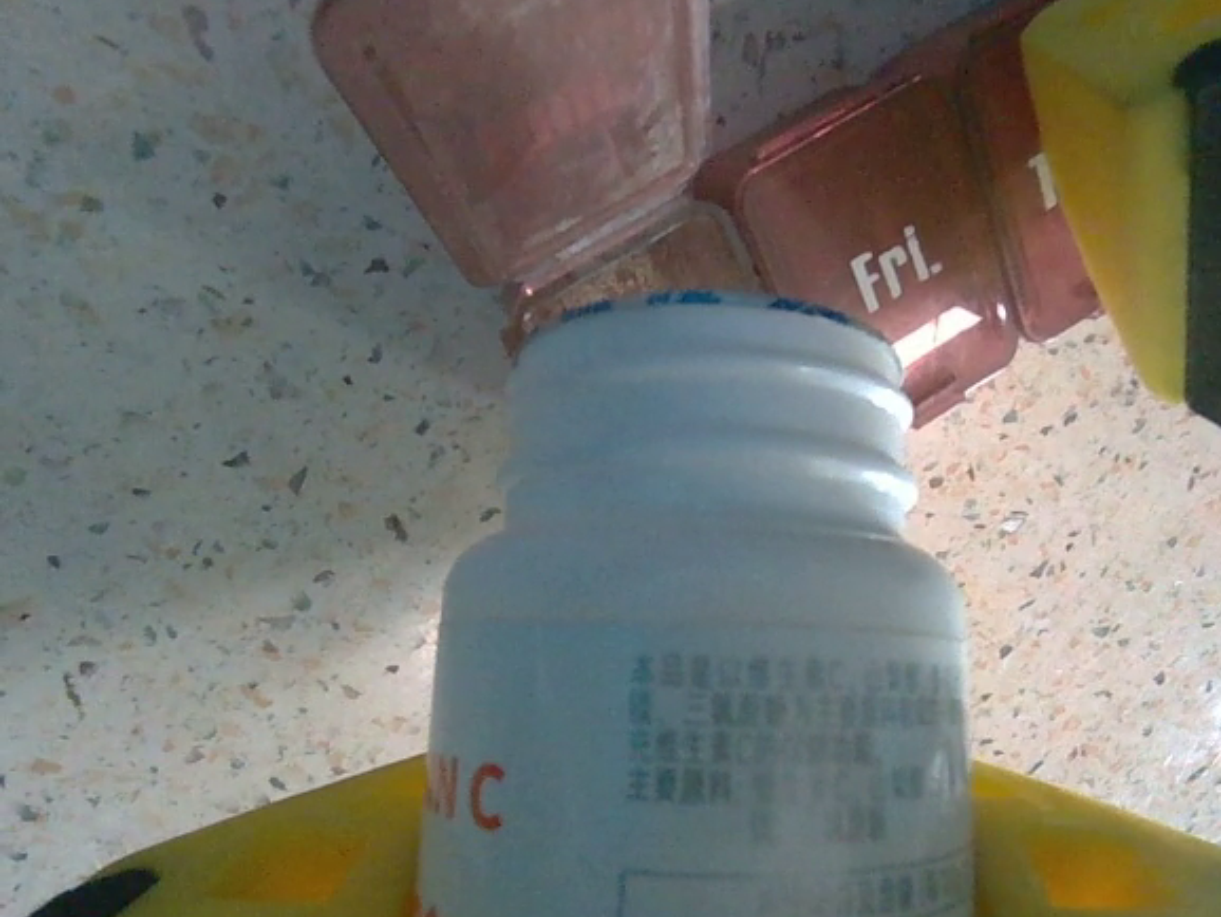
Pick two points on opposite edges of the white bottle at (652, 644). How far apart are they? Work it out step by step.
True size ≈ 4.2 cm
Edges: (440, 644), (960, 644)
Size in pixels = 960 - 440 = 520 px
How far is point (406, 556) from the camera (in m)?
0.12
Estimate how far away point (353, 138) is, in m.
0.10
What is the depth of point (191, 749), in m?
0.12
